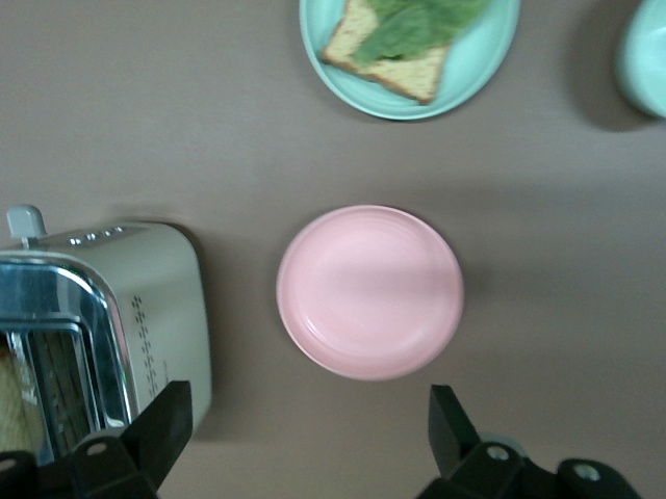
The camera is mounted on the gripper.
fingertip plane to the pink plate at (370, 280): 11.5 inches
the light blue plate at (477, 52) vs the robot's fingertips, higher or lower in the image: higher
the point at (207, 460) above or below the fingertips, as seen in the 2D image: below
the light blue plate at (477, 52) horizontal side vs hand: right
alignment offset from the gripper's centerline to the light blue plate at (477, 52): right: 5.8 inches / up: 9.3 inches
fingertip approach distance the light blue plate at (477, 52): 9.7 inches
